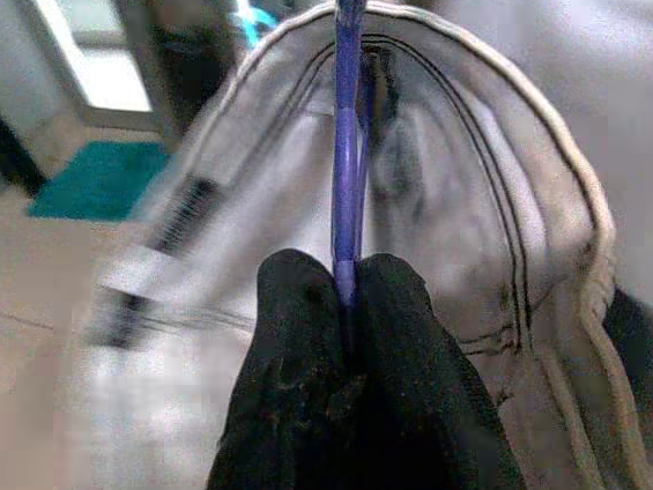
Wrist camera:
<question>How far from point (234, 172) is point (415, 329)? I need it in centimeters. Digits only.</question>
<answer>14.7</answer>
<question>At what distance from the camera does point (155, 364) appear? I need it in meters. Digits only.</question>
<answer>0.241</answer>
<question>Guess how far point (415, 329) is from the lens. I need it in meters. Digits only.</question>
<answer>0.069</answer>
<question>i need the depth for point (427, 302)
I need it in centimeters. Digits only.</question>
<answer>7.9</answer>
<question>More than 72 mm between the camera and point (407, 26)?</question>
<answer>yes</answer>
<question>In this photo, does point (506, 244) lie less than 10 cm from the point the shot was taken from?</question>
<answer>no</answer>
